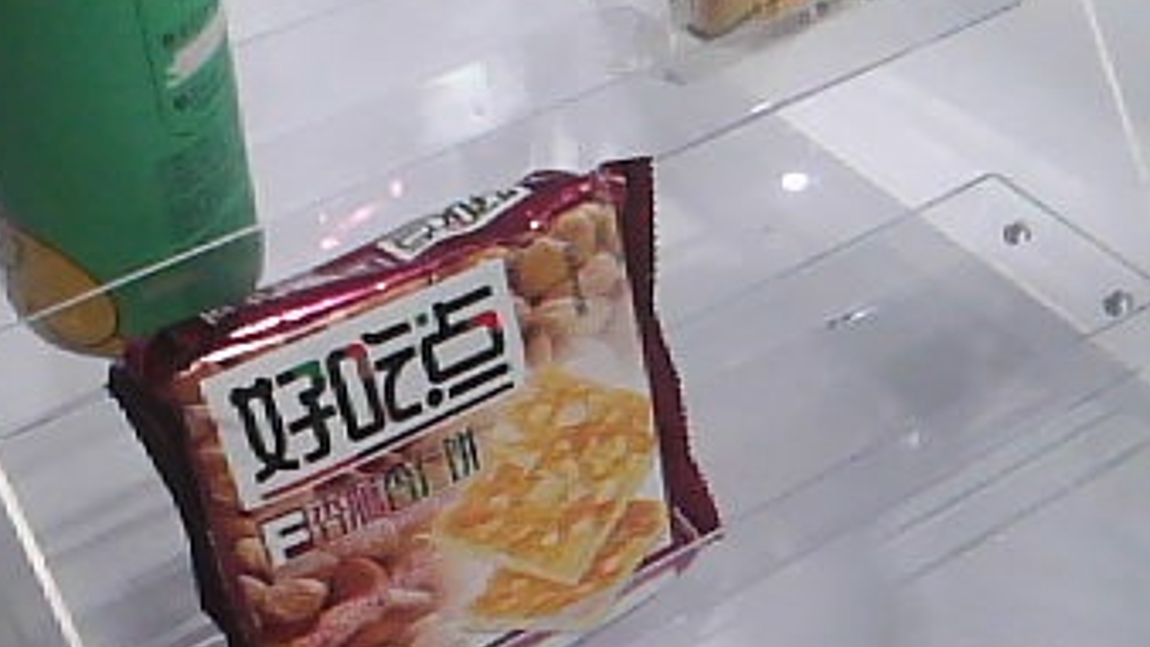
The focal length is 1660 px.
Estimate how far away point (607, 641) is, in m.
0.473
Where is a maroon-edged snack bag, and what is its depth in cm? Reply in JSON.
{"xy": [423, 458], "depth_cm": 40.5}
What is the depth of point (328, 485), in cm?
39.5
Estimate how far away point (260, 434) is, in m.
0.381
